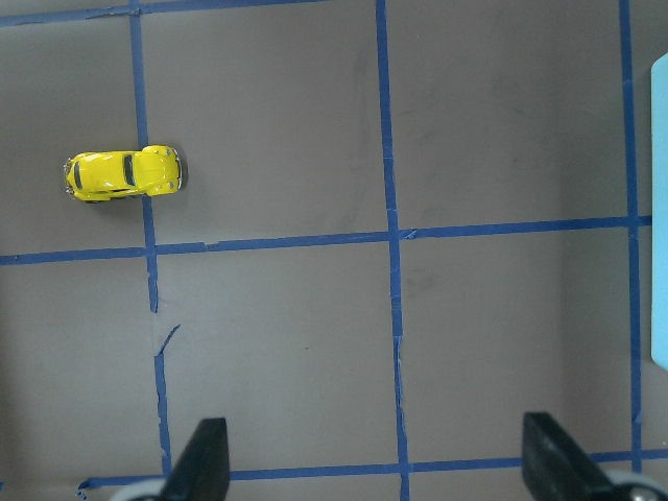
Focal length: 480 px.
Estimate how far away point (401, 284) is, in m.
0.49
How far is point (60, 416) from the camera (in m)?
0.51
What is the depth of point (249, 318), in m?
0.49
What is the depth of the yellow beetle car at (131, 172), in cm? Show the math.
True span: about 11.1 cm
Opposite edges: (65, 180), (181, 167)
Apparent span = sqrt((181 - 65)^2 + (180 - 167)^2) = 117 px
Distance from the camera = focal length * true span / apparent span = 480 * 11.1 / 117 = 45.5 cm
